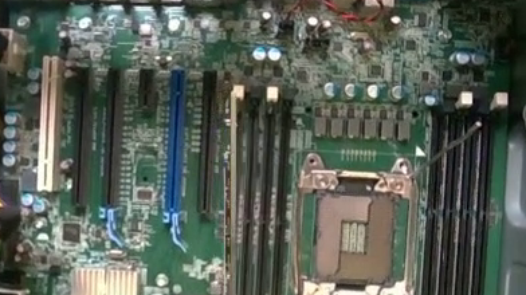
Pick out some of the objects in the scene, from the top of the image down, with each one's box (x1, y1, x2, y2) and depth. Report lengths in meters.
black memory slot: [72, 68, 93, 208], 0.341 m
black memory slot: [102, 68, 123, 208], 0.339 m
blue expansion slot: [162, 68, 187, 252], 0.334 m
black expansion slot: [138, 68, 157, 115], 0.338 m
black memory slot: [199, 71, 219, 217], 0.336 m

